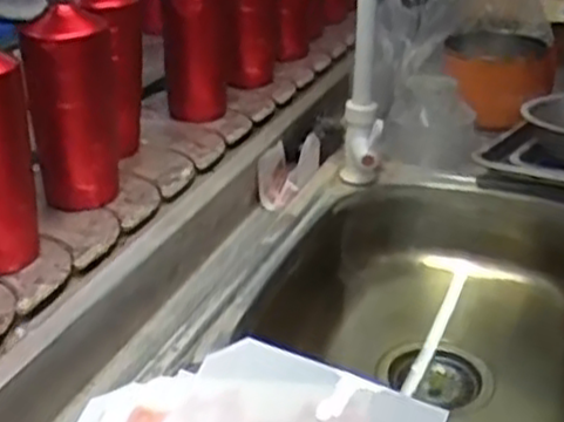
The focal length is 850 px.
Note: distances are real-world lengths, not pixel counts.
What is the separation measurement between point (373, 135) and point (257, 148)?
14.8 cm

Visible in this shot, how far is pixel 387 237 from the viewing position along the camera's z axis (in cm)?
97.7

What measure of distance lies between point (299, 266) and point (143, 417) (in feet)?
1.361

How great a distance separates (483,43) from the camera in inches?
48.66

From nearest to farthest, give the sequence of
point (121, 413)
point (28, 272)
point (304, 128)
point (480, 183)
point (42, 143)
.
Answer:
point (121, 413), point (28, 272), point (42, 143), point (480, 183), point (304, 128)

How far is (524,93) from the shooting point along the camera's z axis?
1.087 m

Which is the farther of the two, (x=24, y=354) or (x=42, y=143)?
(x=42, y=143)

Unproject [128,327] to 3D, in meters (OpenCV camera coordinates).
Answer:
(-0.136, 0.103, 0.760)

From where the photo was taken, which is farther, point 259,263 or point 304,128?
point 304,128

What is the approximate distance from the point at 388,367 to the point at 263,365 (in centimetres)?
21.9

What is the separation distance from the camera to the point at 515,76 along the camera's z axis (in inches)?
43.09

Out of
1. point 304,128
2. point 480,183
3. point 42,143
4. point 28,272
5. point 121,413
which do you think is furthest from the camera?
point 304,128

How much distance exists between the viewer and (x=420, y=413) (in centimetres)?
56.7

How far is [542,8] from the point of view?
1.348m

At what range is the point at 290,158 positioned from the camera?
3.473ft

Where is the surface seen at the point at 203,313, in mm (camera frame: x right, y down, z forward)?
(-65, 85, 711)

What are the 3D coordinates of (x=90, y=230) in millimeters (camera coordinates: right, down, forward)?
(-181, 18, 808)

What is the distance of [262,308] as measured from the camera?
988mm

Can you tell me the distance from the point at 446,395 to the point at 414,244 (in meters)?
0.242

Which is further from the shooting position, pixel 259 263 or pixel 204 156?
pixel 204 156

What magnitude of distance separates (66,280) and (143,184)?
198mm

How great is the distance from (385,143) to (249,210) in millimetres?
198

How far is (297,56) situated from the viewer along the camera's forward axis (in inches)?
53.30
